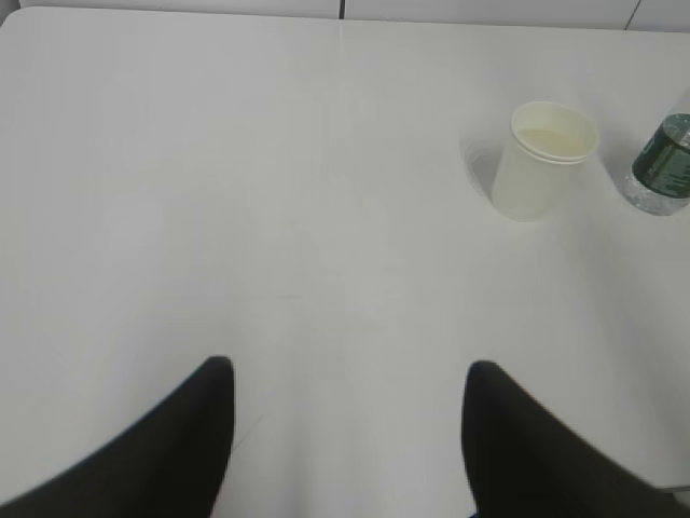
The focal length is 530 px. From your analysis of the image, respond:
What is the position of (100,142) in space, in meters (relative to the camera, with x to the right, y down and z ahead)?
(-0.222, -0.089, 0.485)

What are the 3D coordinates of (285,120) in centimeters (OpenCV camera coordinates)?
(-6.0, -12.0, 53.1)

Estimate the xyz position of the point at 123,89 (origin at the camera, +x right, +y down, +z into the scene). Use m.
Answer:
(-0.223, -0.152, 0.537)

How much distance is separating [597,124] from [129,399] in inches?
20.60

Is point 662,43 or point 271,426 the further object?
point 662,43

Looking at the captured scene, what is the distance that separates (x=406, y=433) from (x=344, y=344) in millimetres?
73

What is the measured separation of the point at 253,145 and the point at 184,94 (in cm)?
10.3

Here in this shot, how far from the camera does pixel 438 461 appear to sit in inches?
13.13

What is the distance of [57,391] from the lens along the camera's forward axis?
33.9 centimetres

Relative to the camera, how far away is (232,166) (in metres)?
0.482

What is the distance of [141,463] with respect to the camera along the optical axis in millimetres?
77

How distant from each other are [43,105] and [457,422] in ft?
1.532

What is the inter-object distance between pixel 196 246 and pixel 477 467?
1.136ft

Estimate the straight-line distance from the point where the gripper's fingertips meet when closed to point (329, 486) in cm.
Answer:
22.9

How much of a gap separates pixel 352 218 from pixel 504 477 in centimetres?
36.6

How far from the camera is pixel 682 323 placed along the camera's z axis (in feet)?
1.375

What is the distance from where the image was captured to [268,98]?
0.551 metres

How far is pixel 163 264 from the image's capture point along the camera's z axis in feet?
1.336

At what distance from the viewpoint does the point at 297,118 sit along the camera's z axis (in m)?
0.535

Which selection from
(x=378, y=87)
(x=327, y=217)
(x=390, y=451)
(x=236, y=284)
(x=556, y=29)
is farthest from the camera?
(x=556, y=29)

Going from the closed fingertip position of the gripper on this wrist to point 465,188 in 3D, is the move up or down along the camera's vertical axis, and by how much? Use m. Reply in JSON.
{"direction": "up", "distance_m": 0.081}

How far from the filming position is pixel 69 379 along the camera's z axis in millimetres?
345

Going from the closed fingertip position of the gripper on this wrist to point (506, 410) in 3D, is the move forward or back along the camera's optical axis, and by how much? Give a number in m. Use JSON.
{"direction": "back", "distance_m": 0.026}

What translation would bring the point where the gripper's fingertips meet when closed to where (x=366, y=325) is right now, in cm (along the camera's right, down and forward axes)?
(1.3, 3.1, 27.0)

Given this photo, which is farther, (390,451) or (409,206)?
(409,206)

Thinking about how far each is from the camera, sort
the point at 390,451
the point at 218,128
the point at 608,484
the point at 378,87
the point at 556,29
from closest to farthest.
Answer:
the point at 608,484 → the point at 390,451 → the point at 218,128 → the point at 378,87 → the point at 556,29

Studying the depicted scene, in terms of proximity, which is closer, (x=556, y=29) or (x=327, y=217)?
(x=327, y=217)
